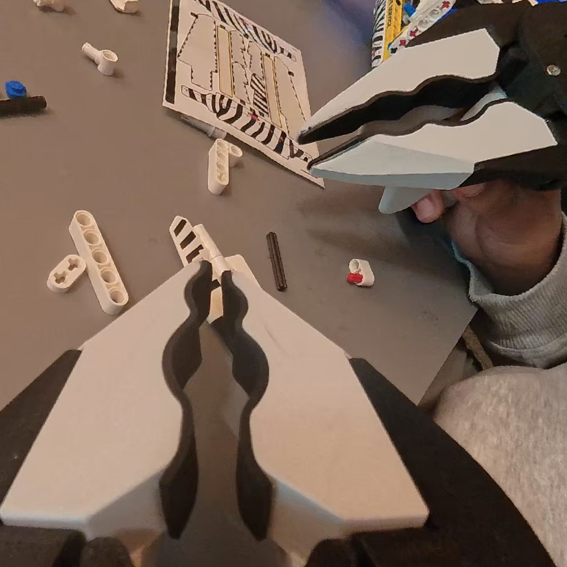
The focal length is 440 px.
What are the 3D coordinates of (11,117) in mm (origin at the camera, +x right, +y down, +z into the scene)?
(-108, -64, 166)

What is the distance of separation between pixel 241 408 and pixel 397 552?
108mm

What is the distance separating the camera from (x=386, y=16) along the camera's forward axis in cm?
36.2

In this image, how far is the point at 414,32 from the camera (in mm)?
313

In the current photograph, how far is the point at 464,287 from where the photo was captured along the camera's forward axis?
32.0 centimetres

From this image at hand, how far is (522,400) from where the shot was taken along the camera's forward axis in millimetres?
262

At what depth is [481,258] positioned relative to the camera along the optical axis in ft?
0.984

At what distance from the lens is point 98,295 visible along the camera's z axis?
0.148m

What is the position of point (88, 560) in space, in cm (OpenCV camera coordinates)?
(-2.6, 3.7, 5.3)

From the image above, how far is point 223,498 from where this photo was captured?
141 mm

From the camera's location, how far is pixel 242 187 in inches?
9.10

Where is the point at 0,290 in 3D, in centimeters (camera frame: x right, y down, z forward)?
(-9.0, 0.3, 13.0)

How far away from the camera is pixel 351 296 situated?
0.239 metres

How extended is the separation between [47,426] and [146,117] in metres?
0.179
